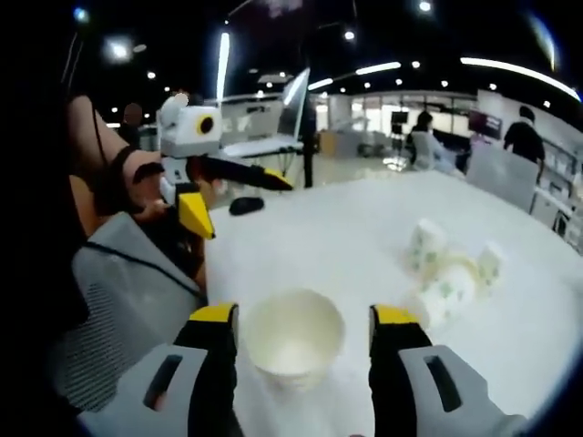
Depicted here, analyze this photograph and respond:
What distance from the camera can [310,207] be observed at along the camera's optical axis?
1.682 ft

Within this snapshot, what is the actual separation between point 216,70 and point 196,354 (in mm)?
5162

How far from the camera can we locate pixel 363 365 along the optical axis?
0.506ft

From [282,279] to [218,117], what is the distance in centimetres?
24.4

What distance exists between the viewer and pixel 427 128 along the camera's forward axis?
5.581 feet

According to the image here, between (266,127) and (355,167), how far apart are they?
10.065ft

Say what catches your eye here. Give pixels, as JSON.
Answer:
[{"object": "grey mesh chair", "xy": [118, 291]}]

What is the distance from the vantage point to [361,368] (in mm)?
152

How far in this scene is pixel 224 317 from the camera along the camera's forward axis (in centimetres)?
8.6

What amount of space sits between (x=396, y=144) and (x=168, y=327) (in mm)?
5621

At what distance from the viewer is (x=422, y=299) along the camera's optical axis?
0.169 metres

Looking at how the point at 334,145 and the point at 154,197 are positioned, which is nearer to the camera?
the point at 154,197

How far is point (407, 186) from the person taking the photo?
665 millimetres

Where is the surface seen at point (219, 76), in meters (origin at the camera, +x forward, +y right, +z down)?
(3.457, -2.035, -3.603)

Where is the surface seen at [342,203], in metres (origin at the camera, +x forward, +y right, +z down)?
(0.528, 0.113, -0.050)

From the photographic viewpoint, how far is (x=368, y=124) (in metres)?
4.920

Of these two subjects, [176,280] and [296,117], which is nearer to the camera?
[176,280]
